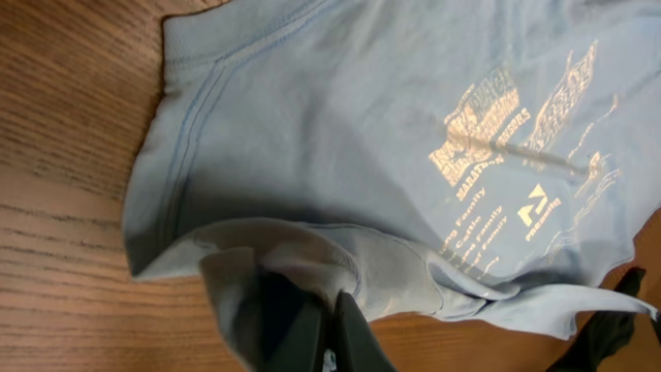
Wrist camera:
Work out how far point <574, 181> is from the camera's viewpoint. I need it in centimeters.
37.0

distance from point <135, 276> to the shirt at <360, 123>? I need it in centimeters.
14.3

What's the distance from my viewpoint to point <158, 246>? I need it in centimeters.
16.4

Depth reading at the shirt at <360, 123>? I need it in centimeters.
19.6

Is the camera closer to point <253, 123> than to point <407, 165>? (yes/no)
yes

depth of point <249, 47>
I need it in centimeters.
14.9

